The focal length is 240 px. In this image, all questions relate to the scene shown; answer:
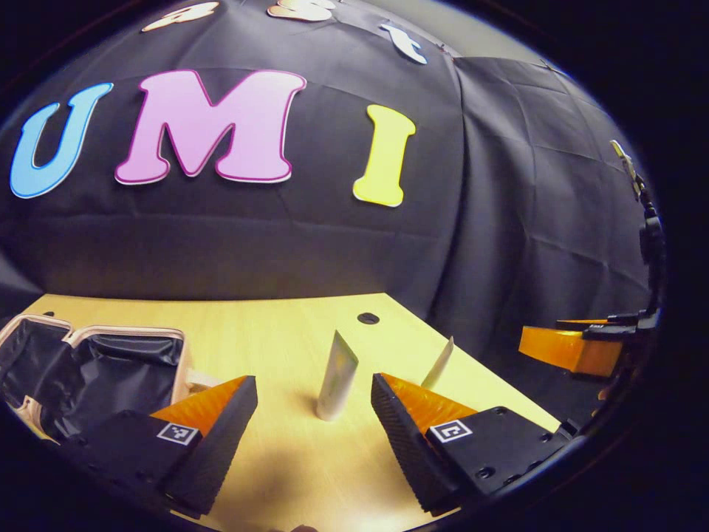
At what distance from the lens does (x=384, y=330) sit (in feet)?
1.69

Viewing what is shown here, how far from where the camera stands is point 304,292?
56.6 cm

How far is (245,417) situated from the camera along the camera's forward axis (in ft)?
0.32

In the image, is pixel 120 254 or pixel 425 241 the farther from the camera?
pixel 425 241

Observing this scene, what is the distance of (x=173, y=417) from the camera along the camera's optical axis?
61 millimetres

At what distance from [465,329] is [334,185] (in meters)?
0.66

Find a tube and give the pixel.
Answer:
(336, 377)

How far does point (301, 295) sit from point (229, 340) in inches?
9.02

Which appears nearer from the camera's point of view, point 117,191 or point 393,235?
point 117,191

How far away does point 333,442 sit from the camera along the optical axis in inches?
8.18

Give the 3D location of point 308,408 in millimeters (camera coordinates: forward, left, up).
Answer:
(260, 52, -219)

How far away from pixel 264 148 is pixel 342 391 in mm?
458

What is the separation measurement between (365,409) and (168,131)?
623 mm

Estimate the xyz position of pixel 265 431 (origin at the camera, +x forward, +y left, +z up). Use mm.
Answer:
(204, 95, -229)

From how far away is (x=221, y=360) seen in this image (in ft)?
1.03

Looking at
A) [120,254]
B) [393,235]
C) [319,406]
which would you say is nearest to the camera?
[319,406]

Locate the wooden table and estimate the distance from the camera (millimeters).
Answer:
(275, 332), 429 millimeters

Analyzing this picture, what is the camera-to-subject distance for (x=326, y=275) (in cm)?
57.6

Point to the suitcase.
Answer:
[91, 366]

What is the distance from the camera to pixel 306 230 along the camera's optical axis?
49.1 centimetres
